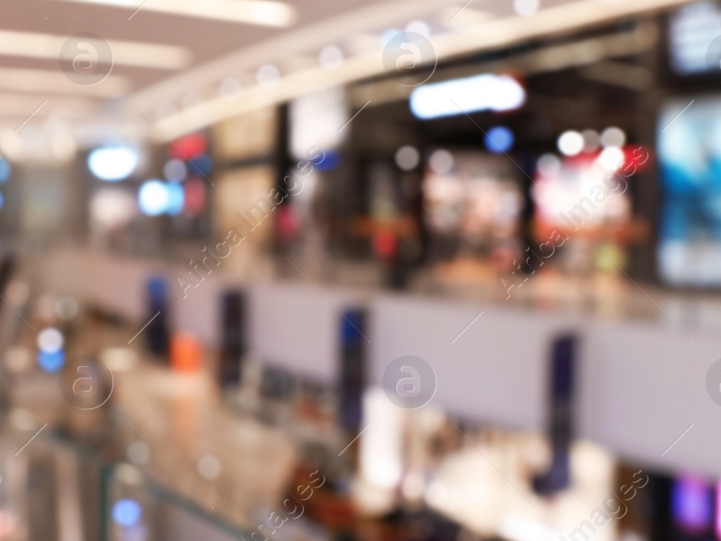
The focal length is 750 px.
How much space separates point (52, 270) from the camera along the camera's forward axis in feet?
52.7

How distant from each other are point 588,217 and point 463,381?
4.36 metres

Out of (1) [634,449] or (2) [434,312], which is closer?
(1) [634,449]

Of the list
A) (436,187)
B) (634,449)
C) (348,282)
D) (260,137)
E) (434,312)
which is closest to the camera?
(634,449)

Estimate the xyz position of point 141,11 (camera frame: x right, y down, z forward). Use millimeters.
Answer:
(-2832, -3358, 9212)

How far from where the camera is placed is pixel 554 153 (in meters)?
13.1

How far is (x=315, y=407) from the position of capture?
15.0 metres

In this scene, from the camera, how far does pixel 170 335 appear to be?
13.6 metres

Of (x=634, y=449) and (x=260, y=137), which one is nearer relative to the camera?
(x=634, y=449)

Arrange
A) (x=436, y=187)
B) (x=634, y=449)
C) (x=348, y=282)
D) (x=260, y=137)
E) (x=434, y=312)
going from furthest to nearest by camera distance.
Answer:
(x=260, y=137), (x=436, y=187), (x=348, y=282), (x=434, y=312), (x=634, y=449)

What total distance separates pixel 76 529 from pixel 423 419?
517 inches

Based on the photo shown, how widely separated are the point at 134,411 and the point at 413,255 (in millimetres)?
7551

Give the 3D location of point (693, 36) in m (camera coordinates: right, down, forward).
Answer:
(4.02, -2.87, 9.66)

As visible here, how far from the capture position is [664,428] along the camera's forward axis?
6991 mm

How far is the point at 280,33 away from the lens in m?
10.7

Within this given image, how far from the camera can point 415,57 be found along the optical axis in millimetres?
12500

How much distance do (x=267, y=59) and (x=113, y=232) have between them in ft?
22.0

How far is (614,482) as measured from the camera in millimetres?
11841

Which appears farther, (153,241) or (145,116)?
(145,116)

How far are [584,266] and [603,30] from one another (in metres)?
3.26

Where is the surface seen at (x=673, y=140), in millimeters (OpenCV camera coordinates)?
(3873, -1656, 9977)

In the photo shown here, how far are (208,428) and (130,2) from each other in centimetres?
920

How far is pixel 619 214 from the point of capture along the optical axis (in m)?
10.7
